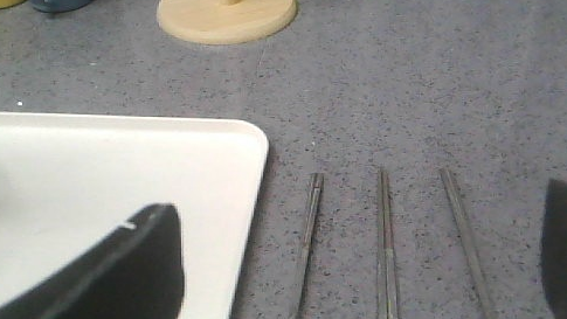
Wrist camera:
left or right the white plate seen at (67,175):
Left.
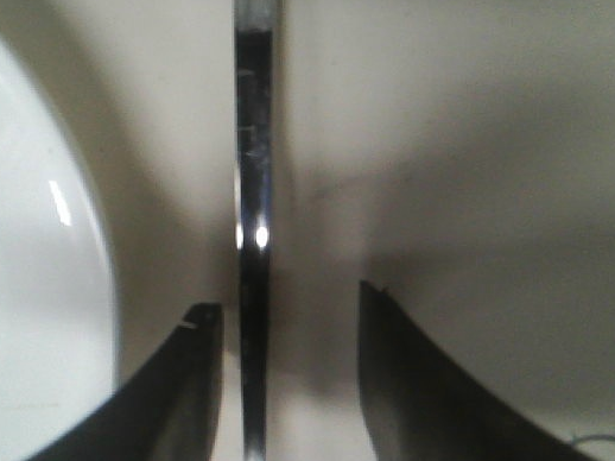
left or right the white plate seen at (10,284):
Left.
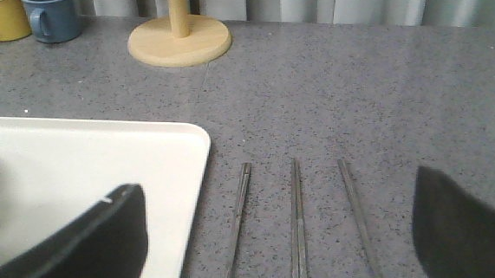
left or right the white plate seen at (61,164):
Left.
